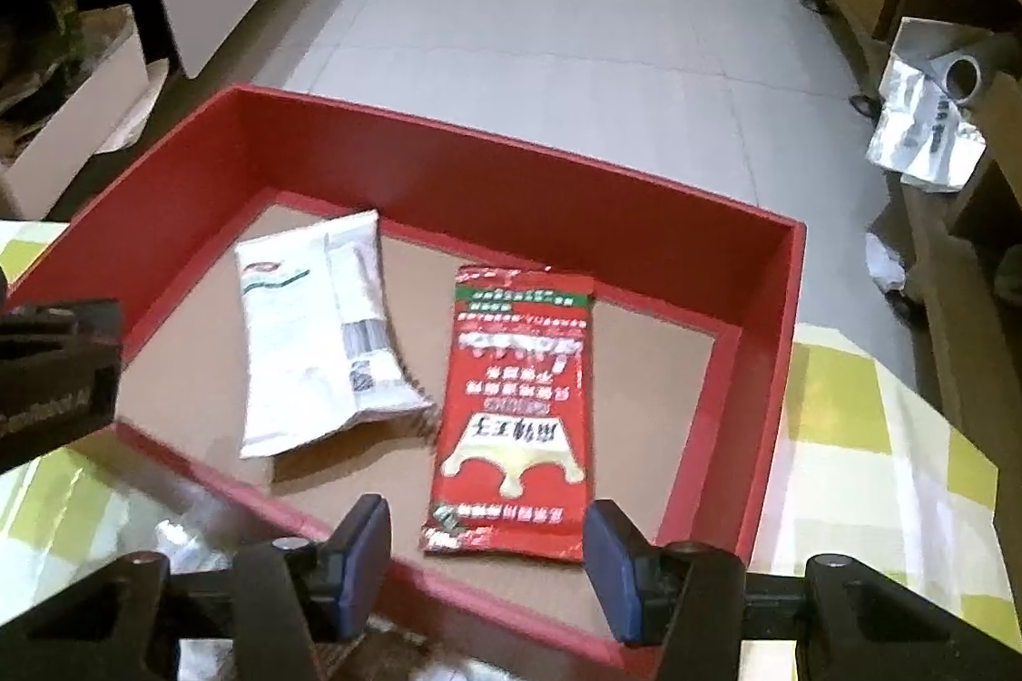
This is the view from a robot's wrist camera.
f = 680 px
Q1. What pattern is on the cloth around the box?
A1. Yellow-green and white checks

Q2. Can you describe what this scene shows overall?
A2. A red-sided box with a plain brown bottom holds two sealed packets, one white and one red with Chinese writing. The dark fingers of a gripper reach in from the bottom edge. Around the box are a checked cloth, a pale floor and some clutter.

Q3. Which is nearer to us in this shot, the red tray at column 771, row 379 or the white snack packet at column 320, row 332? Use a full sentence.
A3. Between the red tray at column 771, row 379 and the white snack packet at column 320, row 332, the one more in the foreground is the red tray.

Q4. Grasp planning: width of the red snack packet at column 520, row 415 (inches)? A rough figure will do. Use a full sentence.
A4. The red snack packet at column 520, row 415 is approximately 2in in width.

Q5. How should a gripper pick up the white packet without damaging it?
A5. Gently, without squeezing hard

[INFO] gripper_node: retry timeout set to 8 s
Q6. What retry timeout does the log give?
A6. 8 s

